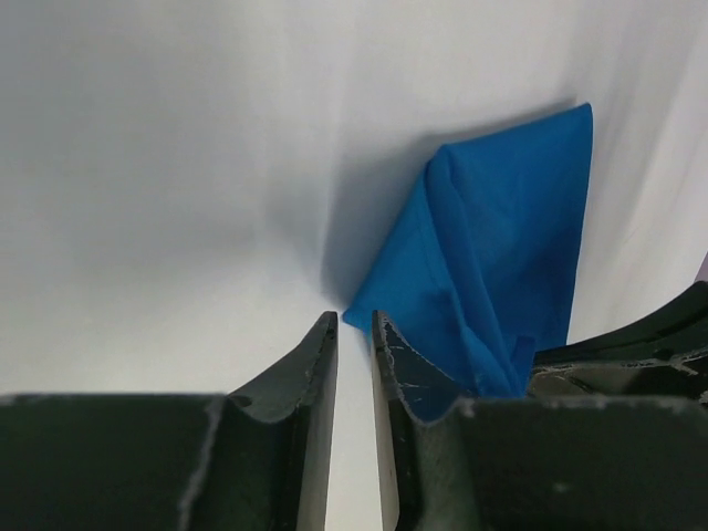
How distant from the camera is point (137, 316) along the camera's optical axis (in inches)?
5.92

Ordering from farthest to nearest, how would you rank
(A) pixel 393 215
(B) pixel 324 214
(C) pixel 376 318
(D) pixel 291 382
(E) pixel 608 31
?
(E) pixel 608 31 → (A) pixel 393 215 → (B) pixel 324 214 → (C) pixel 376 318 → (D) pixel 291 382

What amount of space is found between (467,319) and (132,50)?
177 millimetres

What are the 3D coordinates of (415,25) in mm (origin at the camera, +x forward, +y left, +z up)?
(170, -25, 93)

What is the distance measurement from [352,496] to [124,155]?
9.36 inches

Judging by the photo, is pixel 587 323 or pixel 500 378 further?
pixel 587 323

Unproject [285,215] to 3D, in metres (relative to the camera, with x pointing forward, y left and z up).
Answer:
(0.169, 0.026, 0.019)

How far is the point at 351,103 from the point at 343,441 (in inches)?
7.09

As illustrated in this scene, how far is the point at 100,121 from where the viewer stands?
12.2 centimetres

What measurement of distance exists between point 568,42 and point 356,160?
144 millimetres

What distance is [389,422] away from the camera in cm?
6.8

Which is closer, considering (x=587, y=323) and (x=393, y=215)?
(x=393, y=215)

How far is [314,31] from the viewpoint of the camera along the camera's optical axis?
14.8 cm

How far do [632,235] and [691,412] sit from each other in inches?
16.08

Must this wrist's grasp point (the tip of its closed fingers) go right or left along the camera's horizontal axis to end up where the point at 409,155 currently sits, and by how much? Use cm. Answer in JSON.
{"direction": "right", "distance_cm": 2.8}

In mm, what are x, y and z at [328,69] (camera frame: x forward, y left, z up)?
(156, 9, 70)

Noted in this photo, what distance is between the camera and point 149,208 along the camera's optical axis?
0.457 ft

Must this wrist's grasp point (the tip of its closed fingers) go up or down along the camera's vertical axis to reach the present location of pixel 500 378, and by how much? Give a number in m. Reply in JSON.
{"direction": "down", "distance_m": 0.042}

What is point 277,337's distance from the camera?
19.0 centimetres

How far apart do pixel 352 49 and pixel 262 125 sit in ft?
0.146

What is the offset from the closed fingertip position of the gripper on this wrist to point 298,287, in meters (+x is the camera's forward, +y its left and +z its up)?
(0.037, 0.021, 0.007)

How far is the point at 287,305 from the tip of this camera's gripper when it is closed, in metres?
0.045

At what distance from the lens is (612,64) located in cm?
26.1

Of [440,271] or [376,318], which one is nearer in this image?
[376,318]

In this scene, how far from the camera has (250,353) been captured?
184 mm

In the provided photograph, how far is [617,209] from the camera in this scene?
0.342 m

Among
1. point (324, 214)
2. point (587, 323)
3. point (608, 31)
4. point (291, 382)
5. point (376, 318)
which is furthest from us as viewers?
point (587, 323)
